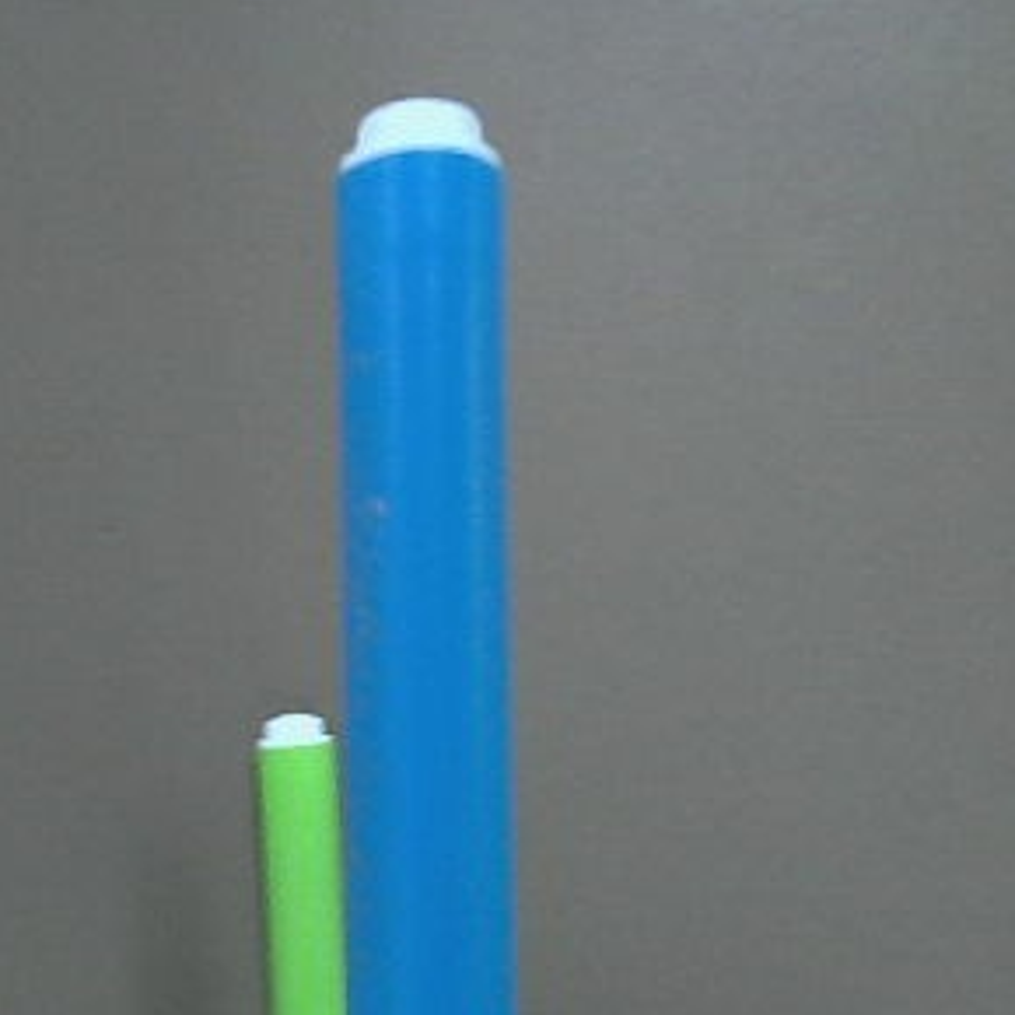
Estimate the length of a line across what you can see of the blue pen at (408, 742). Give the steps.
True size ≈ 1.4 cm
Opposite edges: (349, 743), (507, 741)
Size in the image = √((507 − 349)² + (743 − 741)²) = 158 px
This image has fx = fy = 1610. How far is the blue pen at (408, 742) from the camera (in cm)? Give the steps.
Depth = focal length × true size / size in the image = 1610 × 1.4 / 158 = 14.3 cm
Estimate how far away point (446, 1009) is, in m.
0.14
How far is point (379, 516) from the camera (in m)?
0.14
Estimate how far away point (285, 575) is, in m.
0.35
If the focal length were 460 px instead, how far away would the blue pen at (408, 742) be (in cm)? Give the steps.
Depth = focal length × true size / size in the image = 460 × 1.4 / 158 = 4.1 cm
